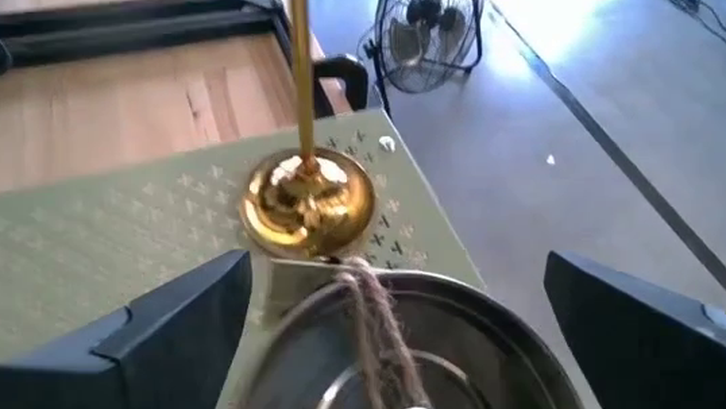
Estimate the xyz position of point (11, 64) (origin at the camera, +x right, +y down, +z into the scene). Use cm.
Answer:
(-36.4, -14.5, 44.5)

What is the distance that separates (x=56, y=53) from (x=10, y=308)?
40.2 centimetres

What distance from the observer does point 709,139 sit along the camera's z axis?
1.764 m

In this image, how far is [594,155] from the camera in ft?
5.395

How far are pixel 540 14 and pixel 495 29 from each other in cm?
32.5

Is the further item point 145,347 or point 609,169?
point 609,169

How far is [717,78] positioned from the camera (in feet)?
6.624

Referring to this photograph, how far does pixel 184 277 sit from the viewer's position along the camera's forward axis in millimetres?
87

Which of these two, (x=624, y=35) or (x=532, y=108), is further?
(x=624, y=35)

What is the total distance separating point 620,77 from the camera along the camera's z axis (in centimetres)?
194.4

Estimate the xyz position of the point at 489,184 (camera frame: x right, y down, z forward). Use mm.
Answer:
(438, -71, 1515)

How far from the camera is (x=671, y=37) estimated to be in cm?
218.7

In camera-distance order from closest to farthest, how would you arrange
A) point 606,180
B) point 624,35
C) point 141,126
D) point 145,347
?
point 145,347
point 141,126
point 606,180
point 624,35

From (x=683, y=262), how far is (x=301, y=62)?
1.666 meters

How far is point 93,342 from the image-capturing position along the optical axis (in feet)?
0.204

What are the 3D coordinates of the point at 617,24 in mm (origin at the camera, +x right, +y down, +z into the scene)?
(1313, -927, 2198)

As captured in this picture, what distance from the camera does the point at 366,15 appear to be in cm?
198.6

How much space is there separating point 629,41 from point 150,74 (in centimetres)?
237.3

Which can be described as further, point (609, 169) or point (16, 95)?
point (609, 169)

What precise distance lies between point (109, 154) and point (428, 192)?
0.326 meters

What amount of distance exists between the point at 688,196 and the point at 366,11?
1523 mm

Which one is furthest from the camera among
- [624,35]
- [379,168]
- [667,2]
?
[667,2]

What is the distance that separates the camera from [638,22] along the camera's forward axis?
2235mm
